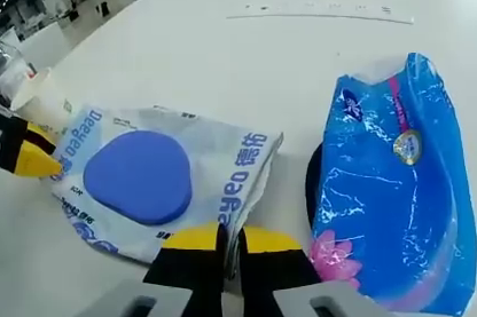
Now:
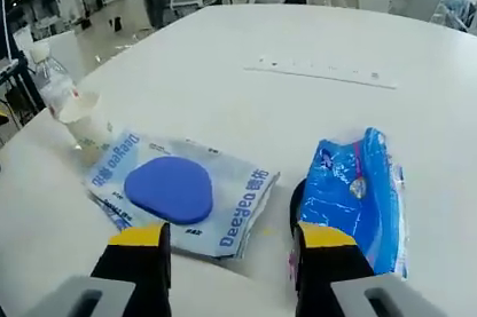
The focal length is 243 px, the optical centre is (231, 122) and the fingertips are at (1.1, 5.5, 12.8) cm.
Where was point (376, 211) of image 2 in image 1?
[445, 181]
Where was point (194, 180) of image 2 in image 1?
[166, 159]
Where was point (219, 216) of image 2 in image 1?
[200, 211]
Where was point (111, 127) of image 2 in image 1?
[70, 106]
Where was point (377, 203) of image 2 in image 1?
[444, 168]
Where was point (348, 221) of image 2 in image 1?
[397, 203]
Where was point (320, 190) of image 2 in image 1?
[348, 155]
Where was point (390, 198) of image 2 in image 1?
[461, 160]
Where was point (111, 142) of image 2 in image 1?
[70, 124]
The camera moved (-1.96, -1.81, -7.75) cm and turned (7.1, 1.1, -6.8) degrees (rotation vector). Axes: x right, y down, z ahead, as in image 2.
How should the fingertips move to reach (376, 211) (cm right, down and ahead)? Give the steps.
Same point in image 1: (445, 181)
Lens distortion: too large to triangulate
Estimated depth: about 14.7 cm
Right of the camera: about 10.7 cm
Down from the camera: about 6.6 cm
Offset = (right, down, depth) - fingertips = (10.7, 6.6, 14.7) - (1.1, 5.5, 12.8) = (9.6, 1.1, 1.9) cm
Between the fingers? no
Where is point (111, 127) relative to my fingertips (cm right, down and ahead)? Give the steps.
Same point in image 1: (70, 106)
Lens distortion: too large to triangulate
Estimated depth: about 31.5 cm
Right of the camera: about -16.9 cm
Down from the camera: about 0.7 cm
Offset = (right, down, depth) - fingertips = (-16.9, 0.7, 31.5) - (1.1, 5.5, 12.8) = (-18.0, -4.8, 18.7) cm
Between the fingers? no
